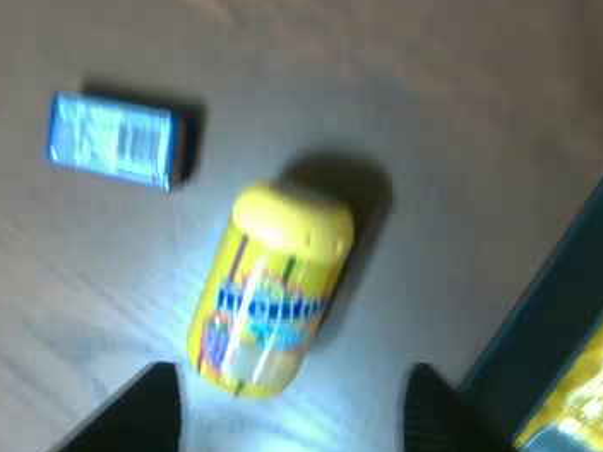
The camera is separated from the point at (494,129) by 257 mm.
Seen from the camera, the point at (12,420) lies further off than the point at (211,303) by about 113 mm.
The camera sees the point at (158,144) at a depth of 278 mm.
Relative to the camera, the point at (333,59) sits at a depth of 271 mm.
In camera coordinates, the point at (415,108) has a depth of 264 mm.
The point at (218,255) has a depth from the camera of 254 mm.
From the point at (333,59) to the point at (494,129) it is 84 mm.
